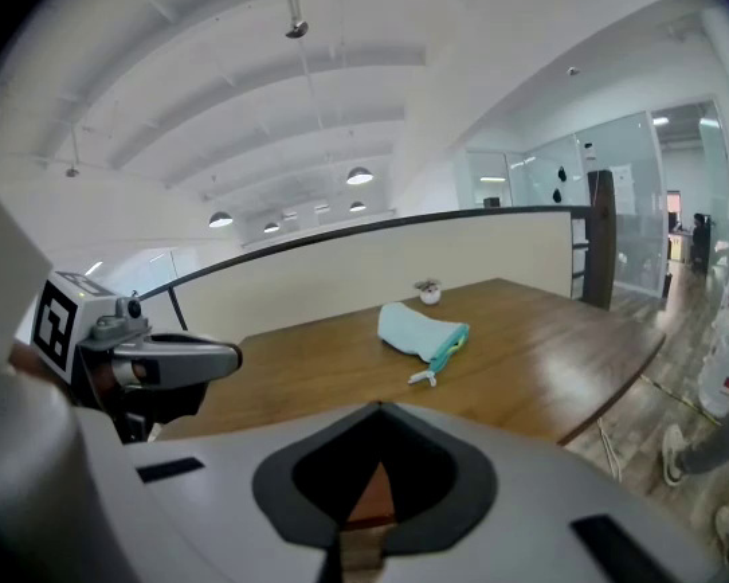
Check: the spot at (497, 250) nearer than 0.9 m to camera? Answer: Yep
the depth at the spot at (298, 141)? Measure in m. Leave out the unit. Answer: 3.55
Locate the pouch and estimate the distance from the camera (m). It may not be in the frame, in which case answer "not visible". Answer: (423, 331), 0.37 m
